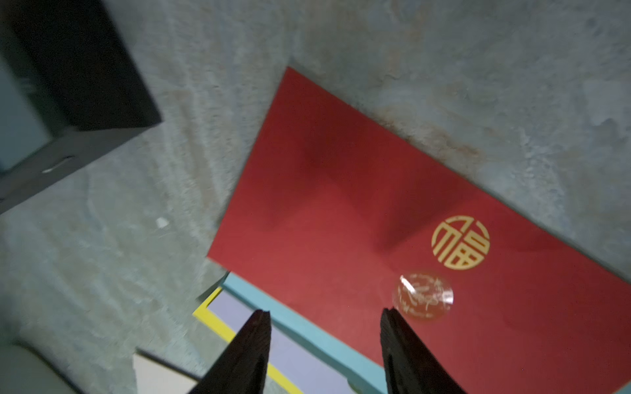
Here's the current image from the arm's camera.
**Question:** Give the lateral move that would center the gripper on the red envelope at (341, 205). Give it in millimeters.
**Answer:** Right by 10 mm

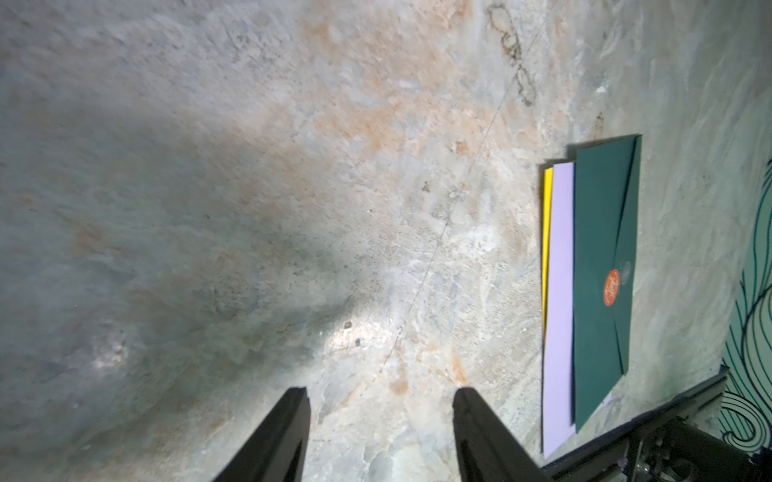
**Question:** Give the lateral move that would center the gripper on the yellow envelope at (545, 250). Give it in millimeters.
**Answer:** Right by 116 mm

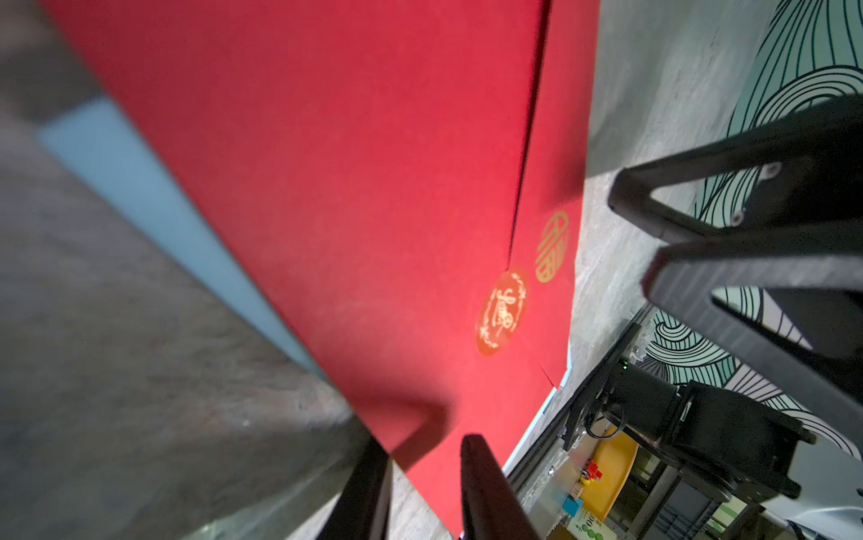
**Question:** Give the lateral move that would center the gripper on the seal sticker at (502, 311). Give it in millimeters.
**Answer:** Right by 30 mm

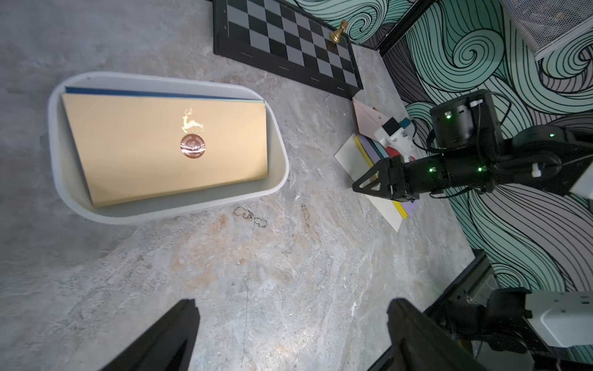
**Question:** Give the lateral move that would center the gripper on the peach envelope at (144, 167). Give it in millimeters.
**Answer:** Left by 179 mm

